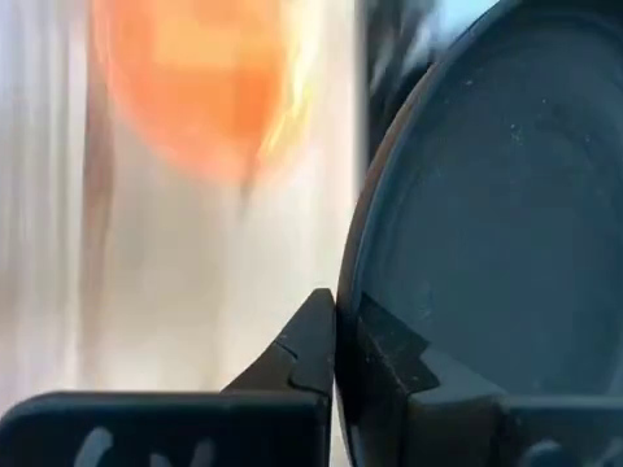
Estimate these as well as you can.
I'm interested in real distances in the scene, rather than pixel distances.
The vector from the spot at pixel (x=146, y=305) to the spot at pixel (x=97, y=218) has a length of 0.059 m.
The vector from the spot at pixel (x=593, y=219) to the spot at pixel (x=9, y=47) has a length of 0.283 m.
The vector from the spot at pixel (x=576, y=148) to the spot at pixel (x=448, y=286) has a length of 0.074 m.
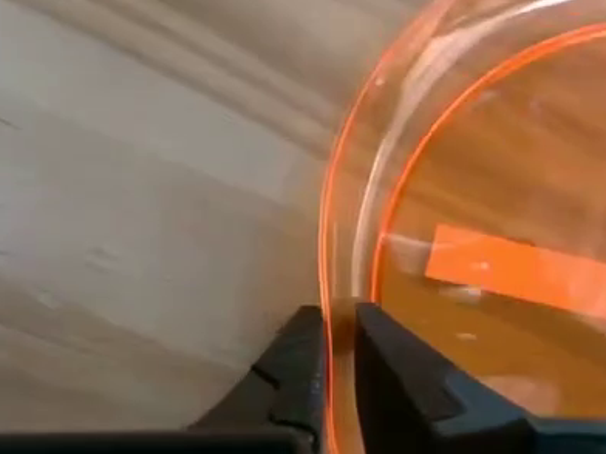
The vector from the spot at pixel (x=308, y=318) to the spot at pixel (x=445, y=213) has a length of 0.043 m.
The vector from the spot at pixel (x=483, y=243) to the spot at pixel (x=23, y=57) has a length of 0.106 m.
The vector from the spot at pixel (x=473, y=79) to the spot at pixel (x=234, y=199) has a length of 0.061 m.
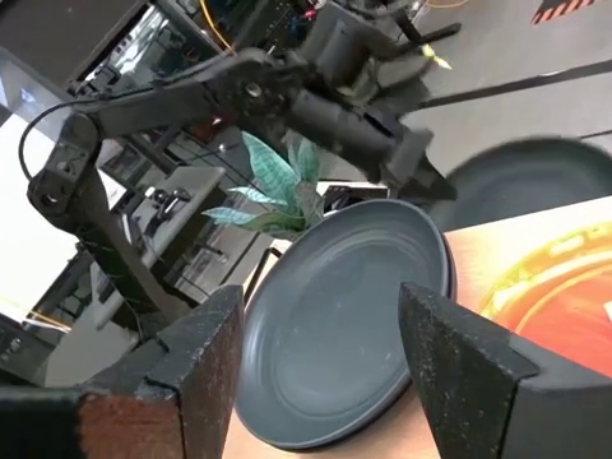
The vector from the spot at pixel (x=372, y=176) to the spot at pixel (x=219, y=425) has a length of 0.390 m.
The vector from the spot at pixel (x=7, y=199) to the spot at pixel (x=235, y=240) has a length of 1.603 m.
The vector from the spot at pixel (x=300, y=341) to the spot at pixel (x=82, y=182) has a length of 0.308 m.
